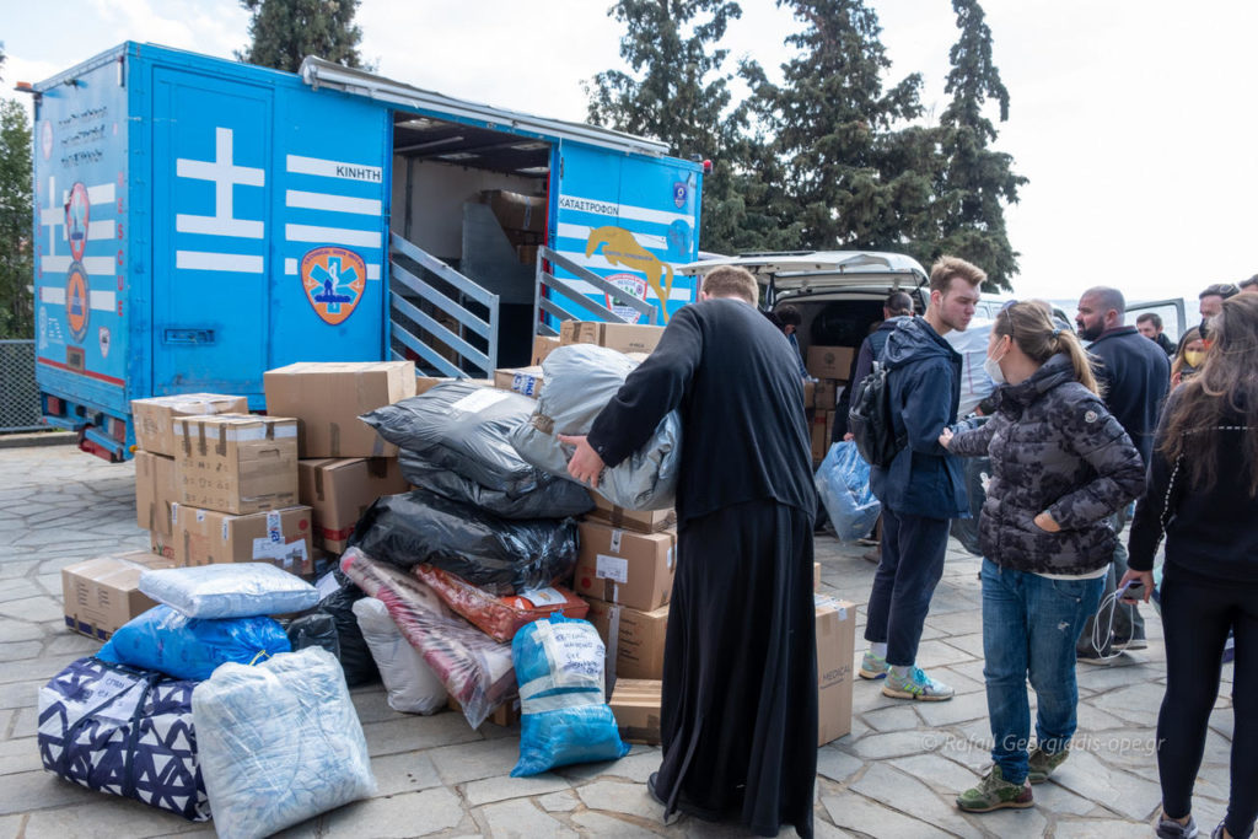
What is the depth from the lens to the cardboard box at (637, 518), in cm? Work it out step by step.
Edge pixels: (595, 507), (675, 524)
Physical size across the view ≈ 34.5 cm
Apparent size = √((675 - 595)² + (524 - 507)²) = 82 px
Focal length ≈ 900 px
Depth = focal length · physical size / apparent size = 900 · 34.5 / 82 = 378.7 cm
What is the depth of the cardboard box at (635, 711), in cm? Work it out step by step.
Edge pixels: (634, 679), (634, 743)
Physical size across the view ≈ 24.0 cm
Apparent size = 743 - 679 = 64 px
Depth = focal length · physical size / apparent size = 900 · 24.0 / 64 = 337.5 cm
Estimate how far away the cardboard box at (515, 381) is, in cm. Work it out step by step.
Edge pixels: (493, 381), (542, 381)
Physical size across the view ≈ 23.3 cm
Apparent size = 542 - 493 = 49 px
Depth = focal length · physical size / apparent size = 900 · 23.3 / 49 = 428.0 cm
